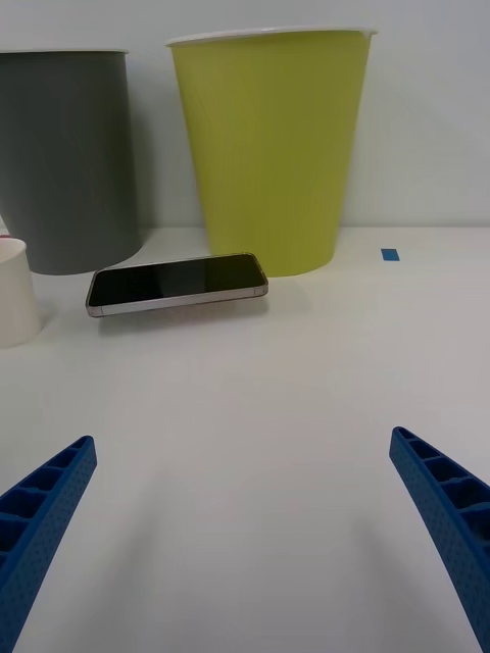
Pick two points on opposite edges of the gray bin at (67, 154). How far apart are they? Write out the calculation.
Physical span ≈ 22.9 cm
Edges: (55, 51), (75, 273)
Span in pixels = √((75 − 55)² + (273 − 51)²) = 223 px
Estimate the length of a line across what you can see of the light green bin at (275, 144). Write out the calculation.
Physical span ≈ 22.9 cm
Edges: (270, 31), (289, 276)
Span in pixels = √((289 − 270)² + (276 − 31)²) = 246 px
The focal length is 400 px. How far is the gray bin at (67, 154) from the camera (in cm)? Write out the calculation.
Distance from the camera = focal length × physical span ÷ span in pixels = 400 × 22.9 ÷ 223 = 41.1 cm
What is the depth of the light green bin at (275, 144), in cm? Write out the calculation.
Distance from the camera = focal length × physical span ÷ span in pixels = 400 × 22.9 ÷ 246 = 37.2 cm
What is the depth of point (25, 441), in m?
0.265
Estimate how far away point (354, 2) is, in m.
0.445
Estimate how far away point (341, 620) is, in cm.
17.1
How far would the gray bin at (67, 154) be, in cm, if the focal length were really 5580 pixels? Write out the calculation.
Distance from the camera = focal length × physical span ÷ span in pixels = 5580 × 22.9 ÷ 223 = 573.0 cm
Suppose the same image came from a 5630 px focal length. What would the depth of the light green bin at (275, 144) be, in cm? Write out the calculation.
Distance from the camera = focal length × physical span ÷ span in pixels = 5630 × 22.9 ÷ 246 = 524.1 cm
